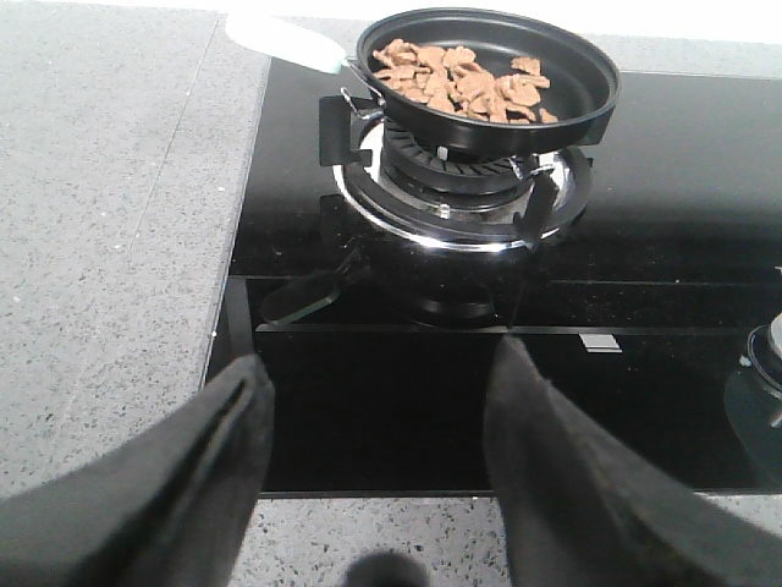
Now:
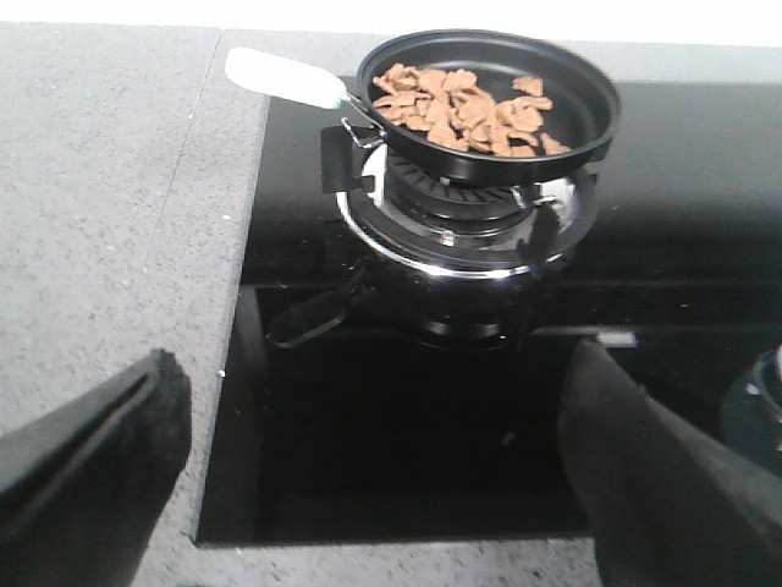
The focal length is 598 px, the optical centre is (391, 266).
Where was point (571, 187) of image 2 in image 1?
[567, 170]
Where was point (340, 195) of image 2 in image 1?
[336, 168]
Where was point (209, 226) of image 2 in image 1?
[204, 197]
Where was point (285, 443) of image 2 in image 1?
[276, 402]
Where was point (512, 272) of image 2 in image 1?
[508, 245]
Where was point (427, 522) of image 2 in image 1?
[419, 480]
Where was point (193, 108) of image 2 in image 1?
[190, 85]
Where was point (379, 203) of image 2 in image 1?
[376, 178]
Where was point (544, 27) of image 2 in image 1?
hidden
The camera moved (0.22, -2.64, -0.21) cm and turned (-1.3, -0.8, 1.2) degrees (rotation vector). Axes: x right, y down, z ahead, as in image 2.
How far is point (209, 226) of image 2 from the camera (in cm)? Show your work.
In image 1: (204, 197)
Lens distortion: small
Corrected for the turn = (204, 197) rotated by (1.3, 0.8, -1.2) degrees = (211, 187)
Disparity in y = 187 - 226 = -39 px
Pixels from centre = 187 - 266 = -79 px
Depth = (focal length · move down - pixels from centre · move ahead) / disparity = (598 · (-2.64) - (-79) · (-0.21)) / (-39) = (-1578.72 - 16.59) / (-39) = -1595.31 / (-39) = 40.9 cm
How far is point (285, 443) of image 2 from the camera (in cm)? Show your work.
In image 1: (276, 402)
Lens distortion: small
Corrected for the turn = (276, 402) rotated by (1.3, 0.8, -1.2) degrees = (288, 390)
Disparity in y = 390 - 443 = -53 px
Pixels from centre = 390 - 266 = 124 px
Depth = (focal length · move down - pixels from centre · move ahead) / disparity = (598 · (-2.64) - 124 · (-0.21)) / (-53) = (-1578.72 - (-26.04)) / (-53) = -1552.68 / (-53) = 29.3 cm
